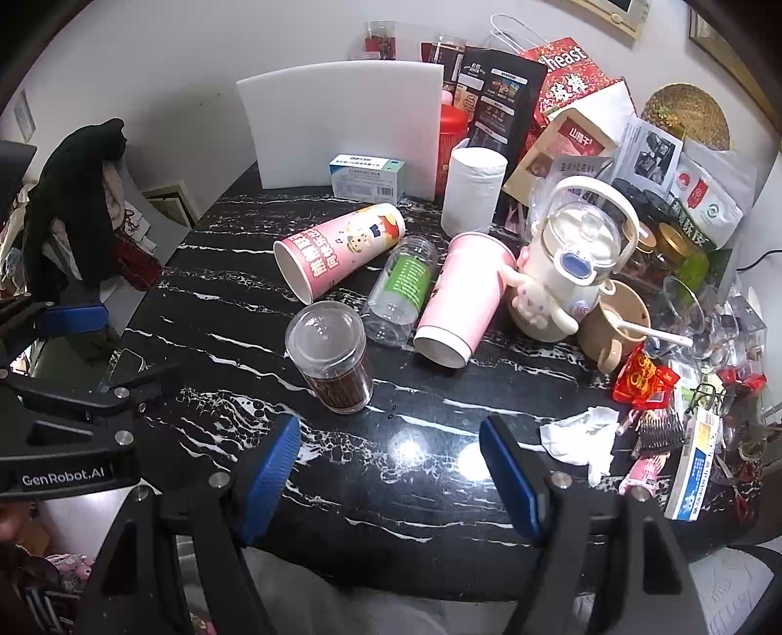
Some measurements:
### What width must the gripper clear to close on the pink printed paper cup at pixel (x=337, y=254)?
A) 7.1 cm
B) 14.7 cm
A) 7.1 cm

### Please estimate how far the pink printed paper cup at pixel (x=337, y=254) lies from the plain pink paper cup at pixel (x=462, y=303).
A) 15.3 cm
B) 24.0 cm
A) 15.3 cm

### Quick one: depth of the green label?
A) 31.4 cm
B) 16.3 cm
A) 31.4 cm

